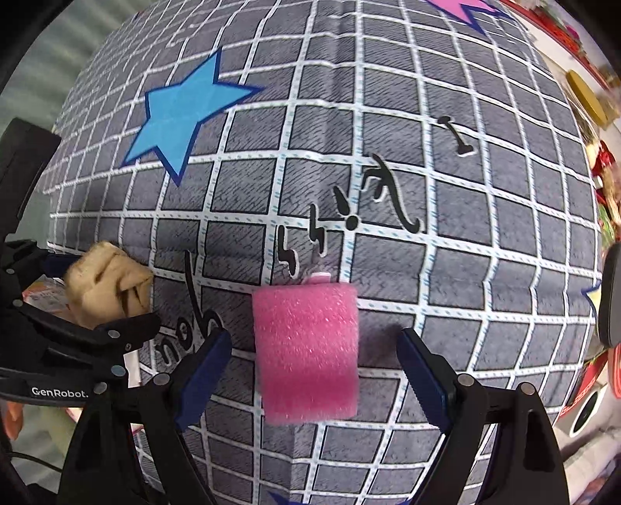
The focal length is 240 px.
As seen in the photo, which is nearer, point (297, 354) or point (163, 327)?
point (297, 354)

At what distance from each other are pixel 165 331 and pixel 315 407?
0.109 metres

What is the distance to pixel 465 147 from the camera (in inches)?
4.43

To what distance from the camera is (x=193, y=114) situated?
135mm

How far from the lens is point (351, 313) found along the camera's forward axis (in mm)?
109

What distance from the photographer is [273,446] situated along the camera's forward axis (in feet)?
0.416

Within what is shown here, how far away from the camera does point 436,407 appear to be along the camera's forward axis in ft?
0.217

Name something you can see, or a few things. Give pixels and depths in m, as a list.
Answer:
- pink foam block (307, 350): 0.106 m

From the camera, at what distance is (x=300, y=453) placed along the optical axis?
0.125m

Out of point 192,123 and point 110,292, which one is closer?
point 110,292

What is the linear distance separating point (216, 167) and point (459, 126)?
0.157 metres

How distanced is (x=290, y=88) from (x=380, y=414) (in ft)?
0.699

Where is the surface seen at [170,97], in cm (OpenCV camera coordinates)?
(-12.2, -14.3, 13.8)

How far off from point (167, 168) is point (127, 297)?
3.64 inches

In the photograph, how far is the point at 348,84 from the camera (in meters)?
0.120

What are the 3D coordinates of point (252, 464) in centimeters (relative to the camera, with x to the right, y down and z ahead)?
(-4.6, 15.0, 12.8)

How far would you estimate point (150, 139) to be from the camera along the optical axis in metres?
0.140
